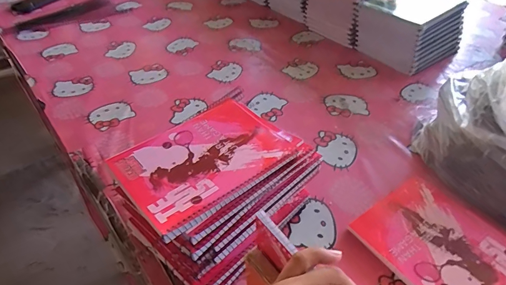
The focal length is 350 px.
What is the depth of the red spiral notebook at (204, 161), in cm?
44.4
